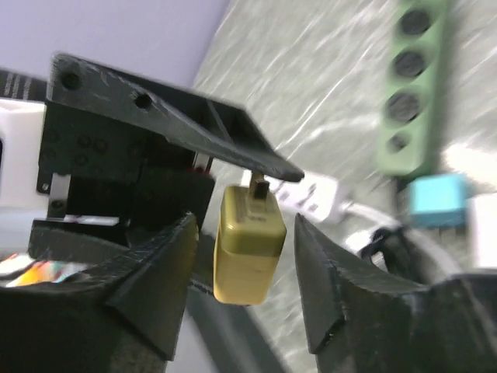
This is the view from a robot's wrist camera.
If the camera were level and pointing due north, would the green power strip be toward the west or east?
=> East.
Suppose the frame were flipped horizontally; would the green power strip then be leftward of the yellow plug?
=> Yes.
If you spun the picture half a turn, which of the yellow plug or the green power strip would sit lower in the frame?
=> The green power strip.
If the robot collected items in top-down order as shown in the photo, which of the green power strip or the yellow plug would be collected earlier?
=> The green power strip.
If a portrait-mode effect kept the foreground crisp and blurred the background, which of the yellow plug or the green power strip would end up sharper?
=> The yellow plug.
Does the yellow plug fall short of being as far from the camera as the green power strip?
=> Yes.
